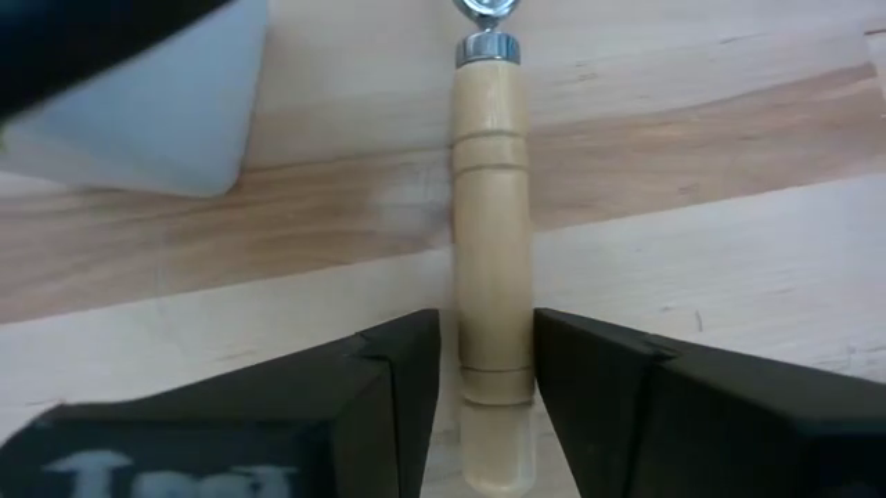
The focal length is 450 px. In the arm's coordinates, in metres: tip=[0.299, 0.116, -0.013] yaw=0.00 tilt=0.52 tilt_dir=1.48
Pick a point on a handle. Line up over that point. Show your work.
Handle: at (492, 208)
Where the gripper would land: (487, 331)
Offset right in the image ≈ -0.001 m
Offset up in the image ≈ 0.027 m
Image right, in the arm's axes = (cos(yaw), sin(yaw)) = (cos(0.00), sin(0.00)) = (1.000, 0.000)
Image up, in the arm's axes = (-sin(yaw), cos(yaw)) = (0.000, 1.000)
Move = offset right × image right + offset up × image up = -0.001 × (1.000, 0.000) + 0.027 × (0.000, 1.000) = (-0.001, 0.027) m
New position = tip + move = (0.299, 0.116) + (-0.001, 0.027) = (0.298, 0.143) m
Length of the move = √((-0.001)² + 0.027²) = 0.027 m
Lined up to begin with (within 0.02 m)? 0.027 ≥ 0.02, so no
